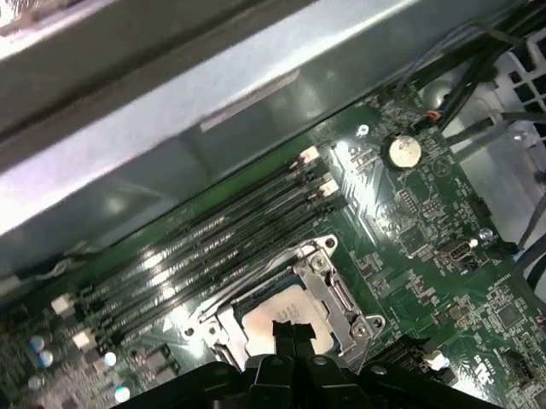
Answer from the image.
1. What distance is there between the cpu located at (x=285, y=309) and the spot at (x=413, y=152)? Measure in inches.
4.7 in
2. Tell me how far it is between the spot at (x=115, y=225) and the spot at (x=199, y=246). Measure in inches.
1.9 in
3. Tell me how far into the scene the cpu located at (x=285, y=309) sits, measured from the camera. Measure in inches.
7.4 in
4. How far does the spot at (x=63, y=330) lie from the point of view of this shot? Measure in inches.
7.2 in
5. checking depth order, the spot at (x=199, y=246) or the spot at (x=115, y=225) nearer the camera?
the spot at (x=115, y=225)
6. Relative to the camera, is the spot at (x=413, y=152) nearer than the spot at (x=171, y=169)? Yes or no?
no
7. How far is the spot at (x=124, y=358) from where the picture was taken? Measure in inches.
7.4 in
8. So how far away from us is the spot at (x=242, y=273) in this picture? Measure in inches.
7.6 in
